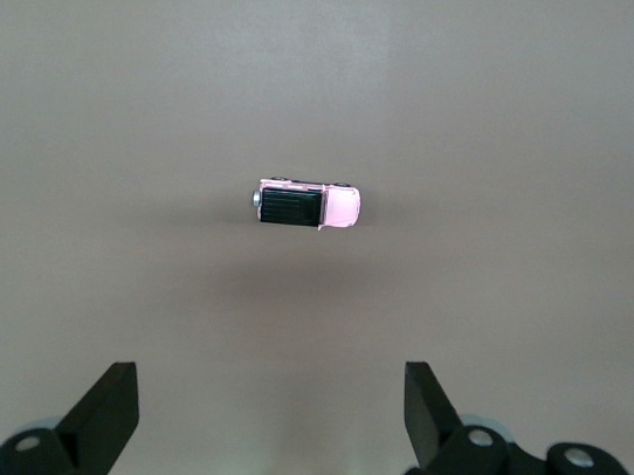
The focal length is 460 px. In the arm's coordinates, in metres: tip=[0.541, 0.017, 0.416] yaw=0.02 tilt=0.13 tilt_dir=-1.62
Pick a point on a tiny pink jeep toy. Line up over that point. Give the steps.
Tiny pink jeep toy: at (286, 200)
Going straight down, the gripper lands at: (295, 174)
Offset right in the image ≈ -0.010 m
Offset up in the image ≈ -0.022 m
Image right, in the arm's axes = (cos(yaw), sin(yaw)) = (cos(0.02), sin(0.02)) = (1.000, 0.020)
Image up, in the arm's axes = (-sin(yaw), cos(yaw)) = (-0.020, 1.000)
Move = offset right × image right + offset up × image up = -0.010 × (1.000, 0.020) + (-0.022) × (-0.020, 1.000) = (-0.010, -0.022) m
Target = tip + move = (0.541, 0.017) + (-0.010, -0.022) = (0.531, -0.005) m
Distance to move = √((-0.010)² + (-0.022)²) = 0.024 m
Lined up before the move (within 0.02 m)? 0.024 ≥ 0.02, so no
